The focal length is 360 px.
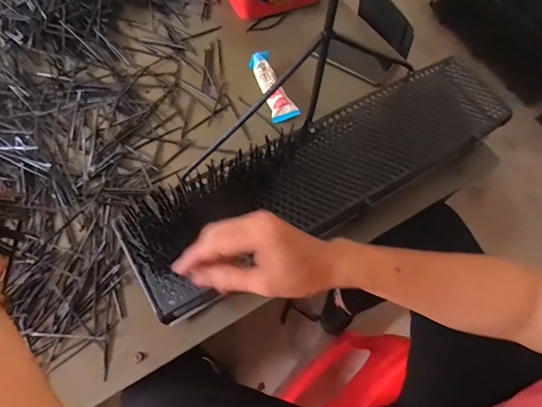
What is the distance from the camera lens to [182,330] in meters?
0.499

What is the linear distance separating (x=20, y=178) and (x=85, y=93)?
18.3 cm

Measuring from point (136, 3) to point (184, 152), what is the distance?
36.9 cm

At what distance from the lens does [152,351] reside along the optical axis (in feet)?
1.585

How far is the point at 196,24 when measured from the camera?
2.439 feet

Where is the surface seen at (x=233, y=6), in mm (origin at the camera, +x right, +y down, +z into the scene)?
(-83, -429, 796)

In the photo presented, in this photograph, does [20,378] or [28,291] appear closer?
[20,378]

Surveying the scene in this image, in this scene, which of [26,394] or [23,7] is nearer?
[26,394]

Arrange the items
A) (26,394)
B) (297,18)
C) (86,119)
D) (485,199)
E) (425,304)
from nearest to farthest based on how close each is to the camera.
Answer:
(26,394)
(425,304)
(86,119)
(297,18)
(485,199)

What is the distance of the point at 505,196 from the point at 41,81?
1416 mm

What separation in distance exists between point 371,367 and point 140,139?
55.9 cm

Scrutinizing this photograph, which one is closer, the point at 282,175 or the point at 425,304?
the point at 425,304

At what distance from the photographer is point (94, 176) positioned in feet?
1.873

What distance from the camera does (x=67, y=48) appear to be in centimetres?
67.6

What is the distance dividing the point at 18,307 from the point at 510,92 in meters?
1.841

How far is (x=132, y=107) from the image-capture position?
0.630m

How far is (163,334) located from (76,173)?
0.284 metres

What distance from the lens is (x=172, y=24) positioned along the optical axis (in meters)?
0.741

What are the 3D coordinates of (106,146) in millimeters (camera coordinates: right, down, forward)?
(-266, -93, 590)

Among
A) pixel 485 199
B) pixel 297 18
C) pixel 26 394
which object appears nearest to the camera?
pixel 26 394

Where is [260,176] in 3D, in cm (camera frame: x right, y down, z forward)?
(-1.5, -3.6, 48.2)

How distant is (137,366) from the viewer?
472 millimetres

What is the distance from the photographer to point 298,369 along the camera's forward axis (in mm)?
956
